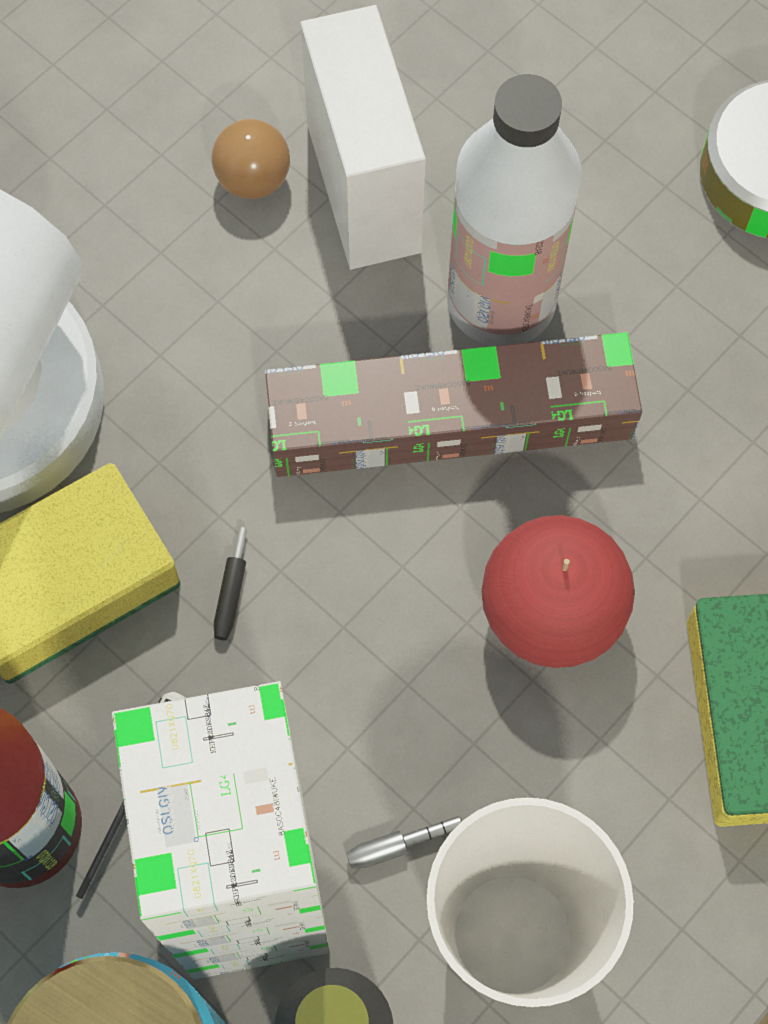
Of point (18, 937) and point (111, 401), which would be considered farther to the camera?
point (111, 401)

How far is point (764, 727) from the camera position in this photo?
2.754ft

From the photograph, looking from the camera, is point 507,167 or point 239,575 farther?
point 239,575

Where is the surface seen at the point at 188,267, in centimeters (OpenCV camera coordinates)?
(-10.6, -13.3, 96.5)

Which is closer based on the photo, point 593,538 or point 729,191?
point 593,538

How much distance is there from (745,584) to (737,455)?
0.071 metres

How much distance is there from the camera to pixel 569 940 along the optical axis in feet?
2.730

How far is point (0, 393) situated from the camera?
0.822m

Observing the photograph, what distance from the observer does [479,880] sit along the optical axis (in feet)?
2.729

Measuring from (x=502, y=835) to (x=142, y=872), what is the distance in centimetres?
19.4

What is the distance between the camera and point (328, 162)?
0.939 metres

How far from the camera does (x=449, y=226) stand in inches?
38.35

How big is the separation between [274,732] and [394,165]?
0.332 metres

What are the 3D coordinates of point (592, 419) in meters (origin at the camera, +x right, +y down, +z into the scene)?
(0.106, -0.047, 0.897)

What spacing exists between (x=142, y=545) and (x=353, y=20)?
0.290 metres

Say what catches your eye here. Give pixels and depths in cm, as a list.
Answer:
- bottle [512, 216]: 82.5 cm
- box [363, 136]: 88.3 cm

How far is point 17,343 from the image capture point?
825mm

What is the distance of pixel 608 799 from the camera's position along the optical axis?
861 mm
